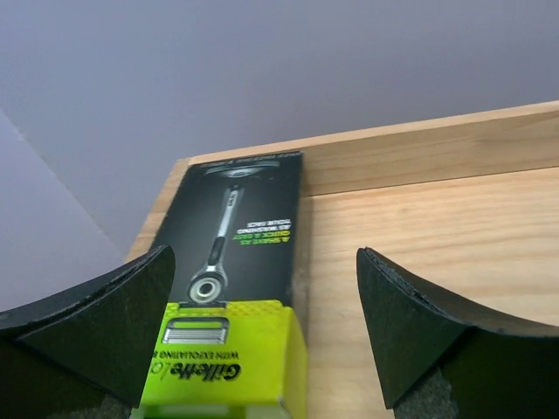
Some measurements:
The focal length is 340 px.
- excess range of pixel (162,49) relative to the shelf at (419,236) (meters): 0.08
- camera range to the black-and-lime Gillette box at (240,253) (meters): 0.21
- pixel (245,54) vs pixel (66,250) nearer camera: pixel (245,54)
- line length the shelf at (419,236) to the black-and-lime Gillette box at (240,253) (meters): 0.14
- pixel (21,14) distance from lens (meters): 0.33
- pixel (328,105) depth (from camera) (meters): 0.36
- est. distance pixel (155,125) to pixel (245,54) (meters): 0.14
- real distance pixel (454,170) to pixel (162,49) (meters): 0.30
